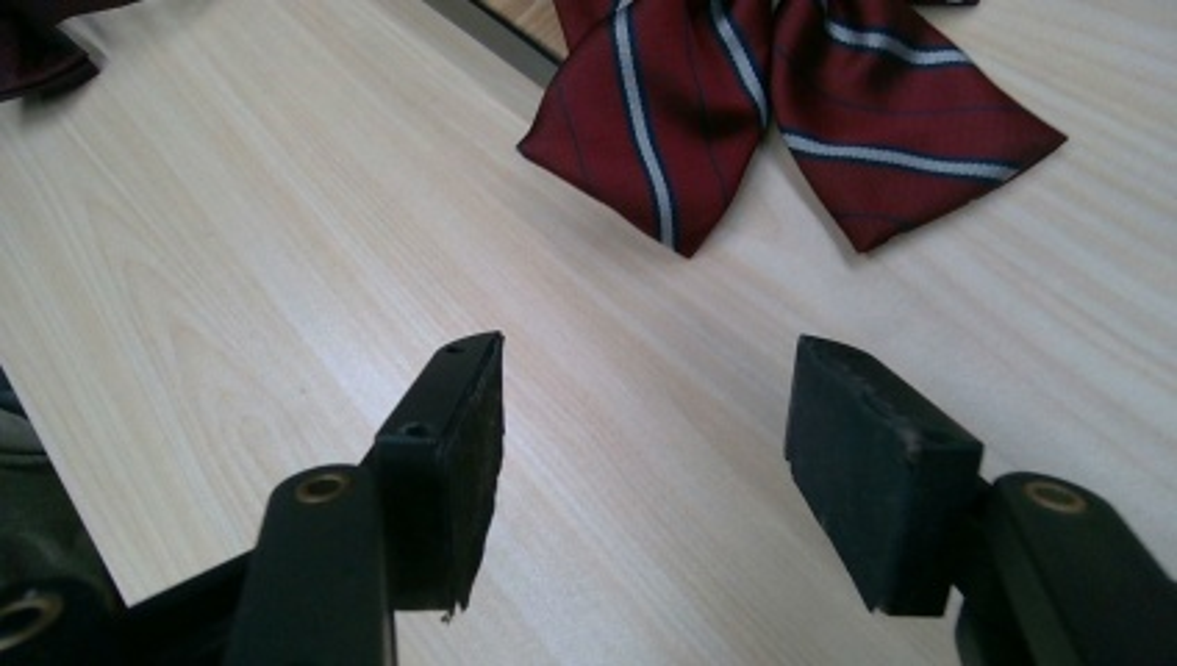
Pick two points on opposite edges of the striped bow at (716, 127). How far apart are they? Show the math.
True span: about 14.4 cm
Edge pixels: (531, 127), (1053, 127)
Apparent span = 1053 - 531 = 522 px
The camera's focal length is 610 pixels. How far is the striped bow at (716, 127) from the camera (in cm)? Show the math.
Depth = focal length * true span / apparent span = 610 * 14.4 / 522 = 16.8 cm
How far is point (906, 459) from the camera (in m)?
0.07
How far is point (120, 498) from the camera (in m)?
0.22
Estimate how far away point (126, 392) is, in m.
0.23
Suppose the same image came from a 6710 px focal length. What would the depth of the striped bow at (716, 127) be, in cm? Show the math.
Depth = focal length * true span / apparent span = 6710 * 14.4 / 522 = 185.1 cm
